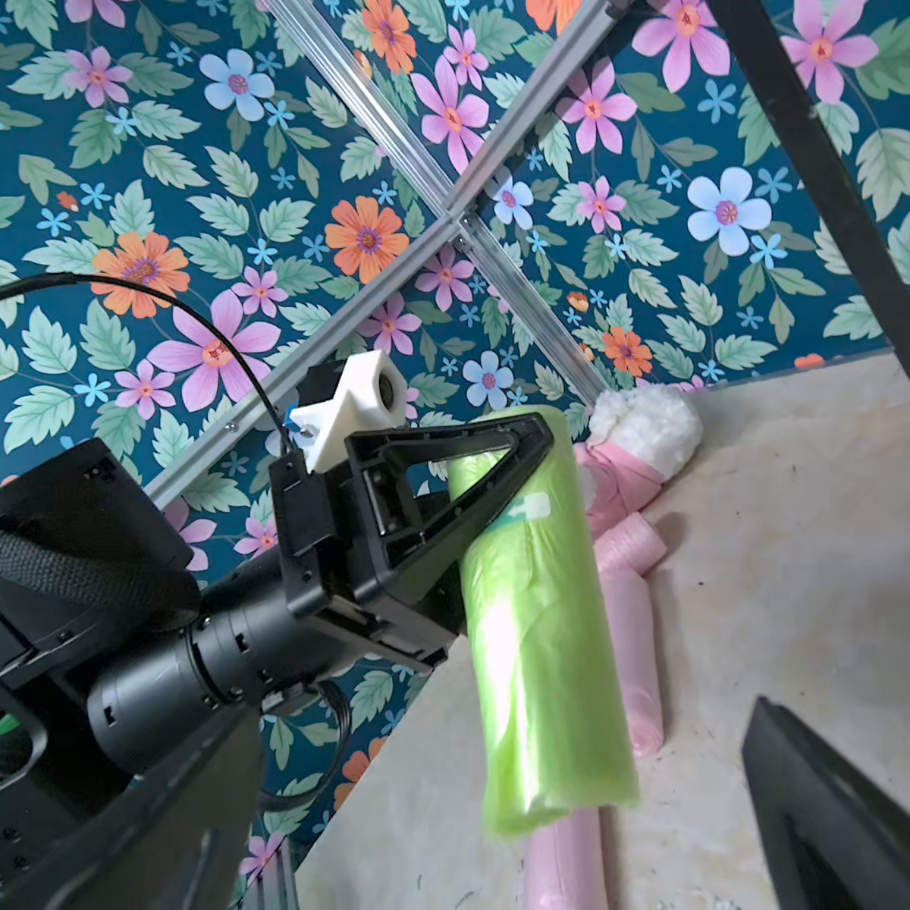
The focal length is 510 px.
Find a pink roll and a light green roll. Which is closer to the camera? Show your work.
Pink roll: pixel (564, 848), depth ≈ 31.3 cm
Light green roll: pixel (553, 722), depth ≈ 13.8 cm
Compare the depths: 13.8 < 31.3
Closer to the camera: light green roll
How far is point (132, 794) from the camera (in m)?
0.072
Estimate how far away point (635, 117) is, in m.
0.519
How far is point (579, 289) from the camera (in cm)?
73.9
